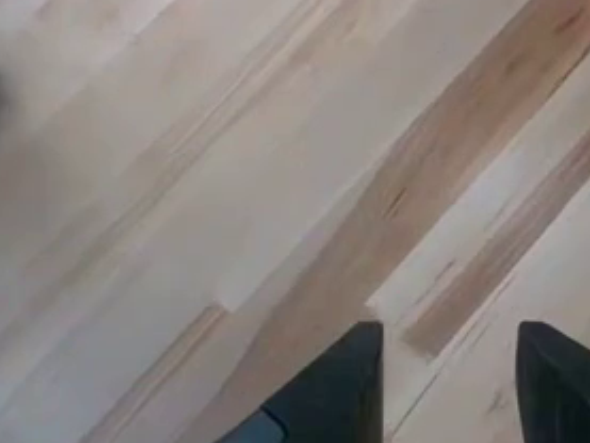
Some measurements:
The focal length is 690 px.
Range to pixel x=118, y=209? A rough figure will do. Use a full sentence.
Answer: Looking through the camera, pixel x=118, y=209 is about 36 cm away.
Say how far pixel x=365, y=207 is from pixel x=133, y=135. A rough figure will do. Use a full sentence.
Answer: The 3D distance between pixel x=365, y=207 and pixel x=133, y=135 comes to 12 cm.
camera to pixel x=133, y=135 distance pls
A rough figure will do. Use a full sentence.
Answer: The estimated depth of pixel x=133, y=135 from the camera is 36 cm.
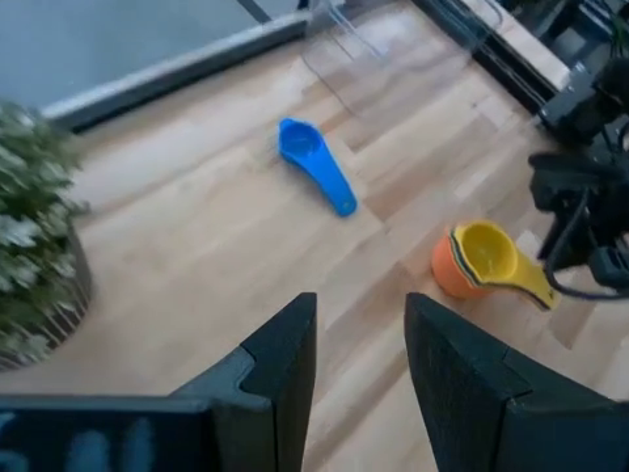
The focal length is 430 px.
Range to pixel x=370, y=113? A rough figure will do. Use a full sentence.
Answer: Looking through the camera, pixel x=370, y=113 is about 58 cm away.
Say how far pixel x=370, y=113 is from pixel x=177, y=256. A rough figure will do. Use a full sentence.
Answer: The 3D distance between pixel x=370, y=113 and pixel x=177, y=256 comes to 32 cm.
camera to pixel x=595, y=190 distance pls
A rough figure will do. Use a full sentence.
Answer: The estimated depth of pixel x=595, y=190 from the camera is 38 cm.
